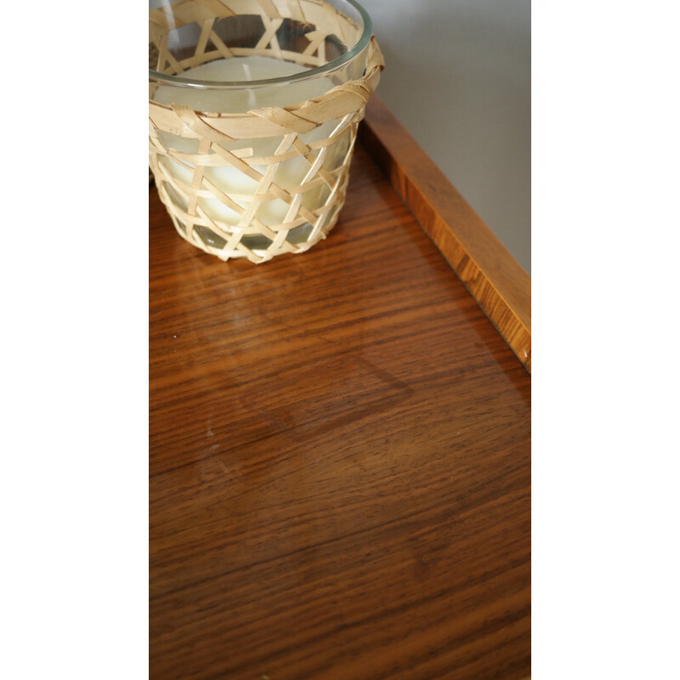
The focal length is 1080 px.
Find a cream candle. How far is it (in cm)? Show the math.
Position in the image: (251, 146)
Endpoints: (227, 59), (291, 241)
Span in the image = sqrt((291 - 227)**2 + (241 - 59)**2) = 193 px
Physical span ~ 6.5 cm
Distance from the camera = focal length * physical span / span in the image = 1080 * 6.5 / 193 = 36.4 cm
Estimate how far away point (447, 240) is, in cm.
39.9
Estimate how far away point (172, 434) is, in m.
0.34
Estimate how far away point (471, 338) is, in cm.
37.3
